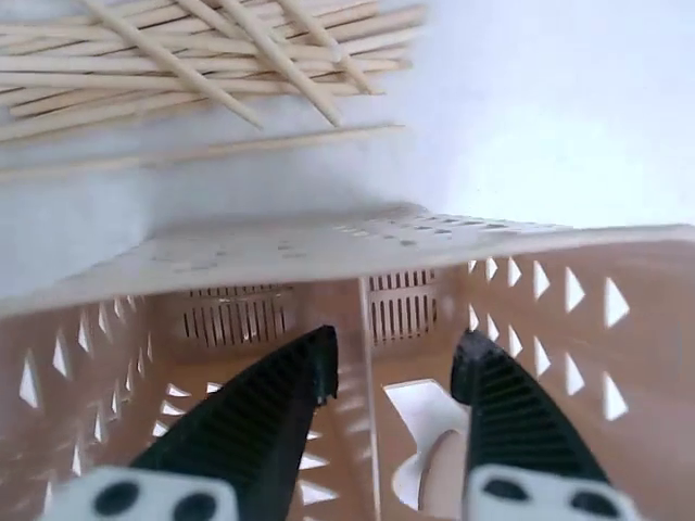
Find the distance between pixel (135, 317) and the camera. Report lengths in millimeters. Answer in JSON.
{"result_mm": 181}

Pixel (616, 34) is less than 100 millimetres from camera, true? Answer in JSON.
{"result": false}

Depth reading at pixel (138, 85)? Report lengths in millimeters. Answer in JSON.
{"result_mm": 199}

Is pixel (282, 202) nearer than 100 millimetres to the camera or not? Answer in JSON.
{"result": false}

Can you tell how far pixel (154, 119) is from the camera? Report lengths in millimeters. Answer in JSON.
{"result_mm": 204}

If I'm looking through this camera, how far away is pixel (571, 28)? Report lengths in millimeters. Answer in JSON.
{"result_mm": 232}

